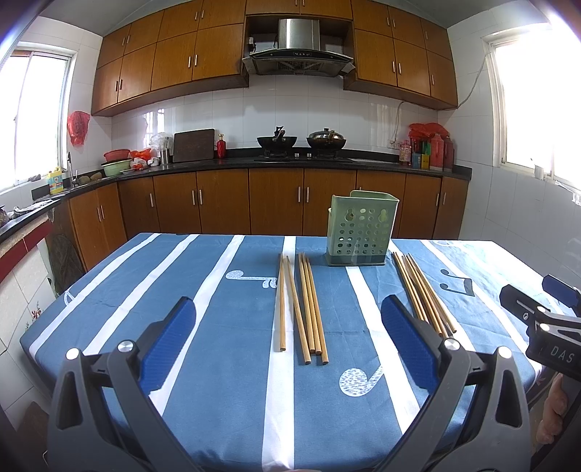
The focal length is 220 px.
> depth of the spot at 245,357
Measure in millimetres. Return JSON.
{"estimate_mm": 242}
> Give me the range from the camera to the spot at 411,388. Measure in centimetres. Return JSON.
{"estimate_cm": 18.3}
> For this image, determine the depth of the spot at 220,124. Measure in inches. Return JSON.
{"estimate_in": 74.0}
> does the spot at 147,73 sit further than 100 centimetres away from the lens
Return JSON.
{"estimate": true}
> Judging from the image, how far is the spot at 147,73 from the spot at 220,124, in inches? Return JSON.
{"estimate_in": 37.2}
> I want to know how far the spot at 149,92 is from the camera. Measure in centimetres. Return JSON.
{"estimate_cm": 136.3}
